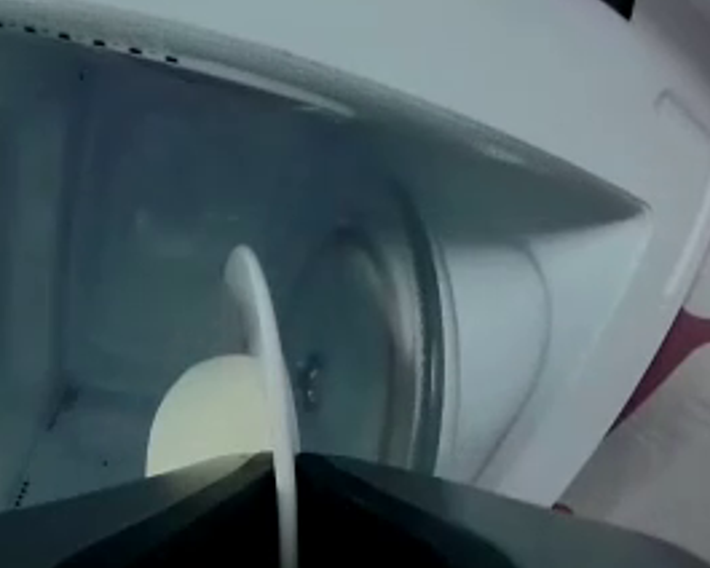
Let me check the distance from the point at <6, 226> to the point at <526, 215>. Use centimeters. Answer in a sentence.
The Euclidean distance from the point at <6, 226> to the point at <526, 215> measures 26.0 cm.

checking depth order, the point at <196, 266> or the point at <523, 381> nearer the camera? Answer in a sentence.
In the comparison between the point at <196, 266> and the point at <523, 381>, the closer to the camera is the point at <523, 381>.

How far does the point at <314, 14> lie from the point of view of this shot? Use centimeters. Answer in a sentence.
Measured from the camera, the point at <314, 14> is 4.1 cm away.

How far is the point at <6, 226> from me, looking through this camera? Use centimeters. Answer in a sentence.
By my estimate, the point at <6, 226> is 18.4 cm from the camera.

